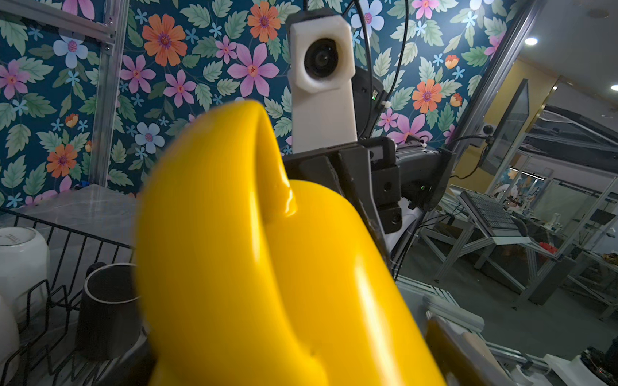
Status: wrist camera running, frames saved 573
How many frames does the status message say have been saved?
The status message says 573 frames have been saved.

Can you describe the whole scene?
A large, glossy yellow object fills the middle of the view, with a white and black device holding a camera lens behind it. On the left, a black wire rack holds a dark cup and some white items in front of dark blue floral wallpaper. On the right, the room opens onto a grey floor with metal-framed workstations and ceiling lights.

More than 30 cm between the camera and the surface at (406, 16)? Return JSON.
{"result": true}

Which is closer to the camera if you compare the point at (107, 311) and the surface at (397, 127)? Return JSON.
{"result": "point at (107, 311)"}

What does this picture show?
It shows a shiny yellow object close to the camera, with robotic equipment, a wire rack and flowery wallpaper behind it in a workshop-like room.

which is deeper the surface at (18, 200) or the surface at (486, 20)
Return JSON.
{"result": "surface at (486, 20)"}

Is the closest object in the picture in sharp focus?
No, the closest object is rather blurry, especially along its edges.

